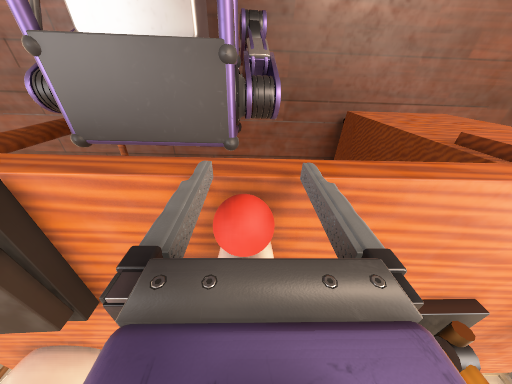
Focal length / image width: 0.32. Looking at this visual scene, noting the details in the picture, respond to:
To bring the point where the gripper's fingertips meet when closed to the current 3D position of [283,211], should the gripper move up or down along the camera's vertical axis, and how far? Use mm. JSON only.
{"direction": "down", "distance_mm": 42}

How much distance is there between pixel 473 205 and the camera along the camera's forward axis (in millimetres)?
210

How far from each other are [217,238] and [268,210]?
0.159 ft

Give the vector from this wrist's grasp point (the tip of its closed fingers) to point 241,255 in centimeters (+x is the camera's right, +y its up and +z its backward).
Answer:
(-1.3, -7.2, 1.7)

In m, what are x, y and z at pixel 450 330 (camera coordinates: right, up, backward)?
(0.312, -0.222, -0.293)

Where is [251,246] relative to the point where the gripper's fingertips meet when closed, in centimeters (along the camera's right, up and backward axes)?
(-0.5, -6.3, 2.4)

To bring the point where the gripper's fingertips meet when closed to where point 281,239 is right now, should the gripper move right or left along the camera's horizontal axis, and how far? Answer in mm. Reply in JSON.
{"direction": "right", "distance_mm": 31}

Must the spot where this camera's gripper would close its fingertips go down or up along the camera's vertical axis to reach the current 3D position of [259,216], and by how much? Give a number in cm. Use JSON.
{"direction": "down", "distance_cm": 3.9}

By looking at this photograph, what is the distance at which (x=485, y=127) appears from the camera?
0.596 metres

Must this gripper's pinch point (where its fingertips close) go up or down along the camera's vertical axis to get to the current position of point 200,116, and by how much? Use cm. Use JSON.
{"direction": "up", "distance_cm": 12.3}

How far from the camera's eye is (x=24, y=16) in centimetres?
26.9

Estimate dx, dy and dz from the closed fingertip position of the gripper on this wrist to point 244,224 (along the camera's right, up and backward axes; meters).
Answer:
(-0.010, -0.045, 0.028)

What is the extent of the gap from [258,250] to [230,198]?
0.162 feet

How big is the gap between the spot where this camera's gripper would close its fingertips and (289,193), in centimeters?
4.9

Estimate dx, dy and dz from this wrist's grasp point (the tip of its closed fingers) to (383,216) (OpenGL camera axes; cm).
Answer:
(15.0, -4.9, -4.9)

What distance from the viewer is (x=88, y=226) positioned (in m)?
0.212

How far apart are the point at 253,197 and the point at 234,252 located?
48mm

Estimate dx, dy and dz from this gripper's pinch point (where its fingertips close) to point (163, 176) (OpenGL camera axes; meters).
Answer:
(-0.093, -0.005, -0.014)

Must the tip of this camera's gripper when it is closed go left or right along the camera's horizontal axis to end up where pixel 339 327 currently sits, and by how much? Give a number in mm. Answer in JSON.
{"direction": "right", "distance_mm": 20}

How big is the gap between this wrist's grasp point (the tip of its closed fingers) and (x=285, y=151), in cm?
83.2
